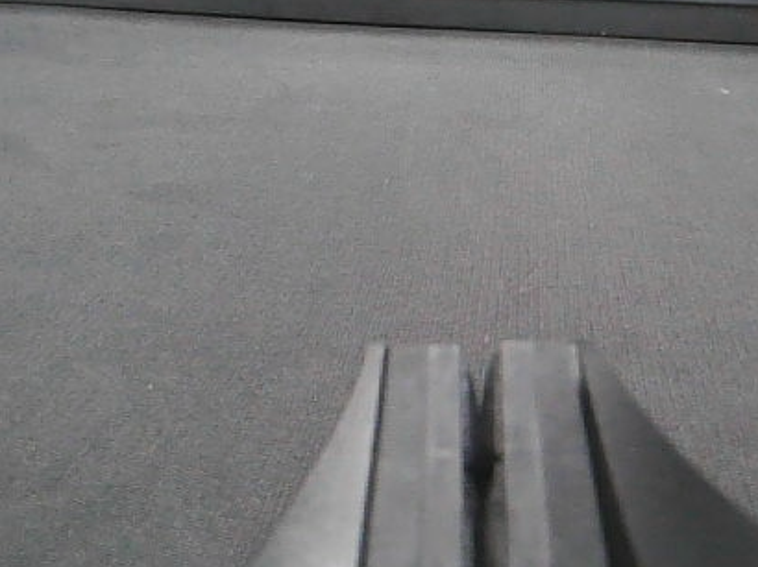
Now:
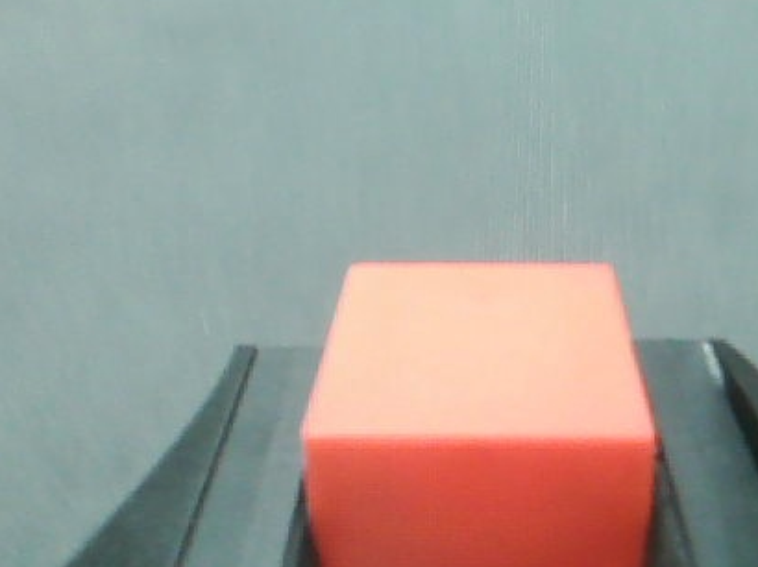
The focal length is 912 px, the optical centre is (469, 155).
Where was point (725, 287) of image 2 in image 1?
hidden
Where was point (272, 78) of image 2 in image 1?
[240, 227]
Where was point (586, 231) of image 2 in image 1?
[505, 350]
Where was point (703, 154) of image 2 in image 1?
[609, 308]
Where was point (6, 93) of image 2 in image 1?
out of view
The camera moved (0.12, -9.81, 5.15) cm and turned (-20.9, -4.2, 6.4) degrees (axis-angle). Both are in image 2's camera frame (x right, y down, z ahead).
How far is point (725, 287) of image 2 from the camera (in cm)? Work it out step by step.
Match in image 1: hidden, so can't triangulate
Depth by eye ≈ 33.4 cm
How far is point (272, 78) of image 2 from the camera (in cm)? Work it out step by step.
Match in image 1: (240, 227)
Lens distortion: small
Corrected for the turn = (240, 227) rotated by (20.9, 4.2, -6.4) degrees = (295, -89)
Disparity in y = -89 - 78 = -167 px
Pixels from centre = -89 - 155 = -244 px
Depth = (focal length * move down - pixels from centre * move ahead) / disparity = (912 * (-9.81) - (-244) * 5.15) / (-167) = (-8946.72 - (-1256.6)) / (-167) = -7690.12 / (-167) = 46.0 cm
